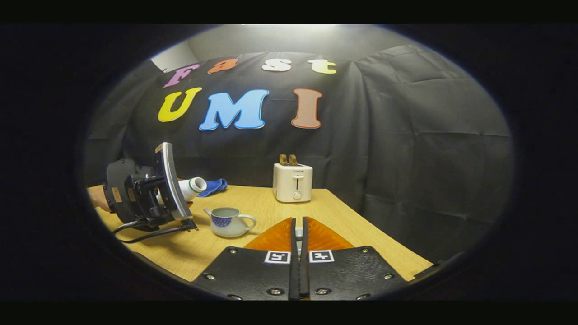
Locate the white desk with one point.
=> Not in view.
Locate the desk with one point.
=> (253,212)
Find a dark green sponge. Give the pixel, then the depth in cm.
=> No dark green sponge in view.
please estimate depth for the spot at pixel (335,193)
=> 70.3 centimeters.
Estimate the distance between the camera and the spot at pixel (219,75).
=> 67.3 centimeters.
